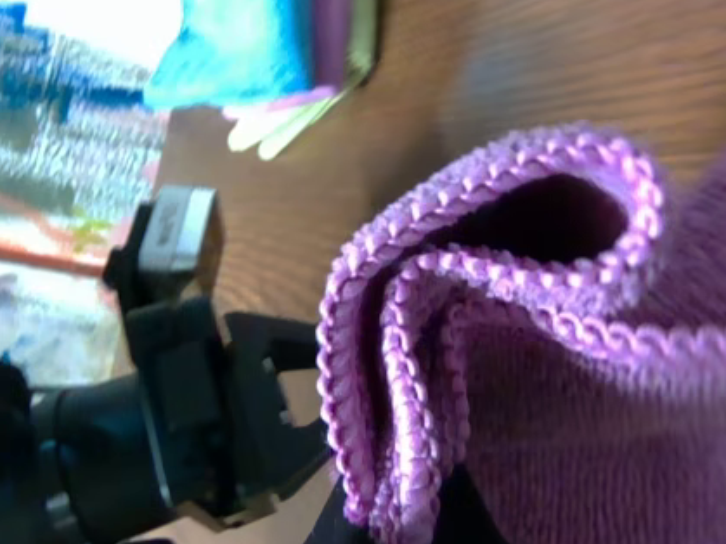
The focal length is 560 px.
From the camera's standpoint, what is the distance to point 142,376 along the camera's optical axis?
17.4 cm

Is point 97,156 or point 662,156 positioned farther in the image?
point 97,156

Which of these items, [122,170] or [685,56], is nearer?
[685,56]

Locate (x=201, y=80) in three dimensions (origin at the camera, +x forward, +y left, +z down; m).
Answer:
(0.364, 0.103, -0.123)

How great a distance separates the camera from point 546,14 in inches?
8.83

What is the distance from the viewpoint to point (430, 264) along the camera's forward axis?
7.3 cm

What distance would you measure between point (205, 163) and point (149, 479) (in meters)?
0.47

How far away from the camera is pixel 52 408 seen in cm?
19.4

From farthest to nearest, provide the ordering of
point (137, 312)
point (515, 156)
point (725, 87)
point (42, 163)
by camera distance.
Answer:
point (42, 163) → point (137, 312) → point (725, 87) → point (515, 156)

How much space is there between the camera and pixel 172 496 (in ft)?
0.53

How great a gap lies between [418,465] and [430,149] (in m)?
0.22

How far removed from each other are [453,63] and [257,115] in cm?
18.1

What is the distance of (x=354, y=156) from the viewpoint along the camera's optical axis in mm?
338

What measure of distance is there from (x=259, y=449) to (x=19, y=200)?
0.96 meters

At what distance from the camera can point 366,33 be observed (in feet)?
1.09

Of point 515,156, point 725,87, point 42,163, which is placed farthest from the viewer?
point 42,163

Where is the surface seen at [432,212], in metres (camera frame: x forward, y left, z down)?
(0.070, -0.009, -0.007)

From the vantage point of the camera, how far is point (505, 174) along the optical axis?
67 mm

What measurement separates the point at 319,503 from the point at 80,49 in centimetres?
93.1

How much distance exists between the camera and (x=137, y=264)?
0.22 m

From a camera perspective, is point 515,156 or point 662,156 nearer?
point 515,156

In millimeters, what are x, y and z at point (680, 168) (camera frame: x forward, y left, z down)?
(164, -96, -31)

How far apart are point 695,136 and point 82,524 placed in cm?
22.5
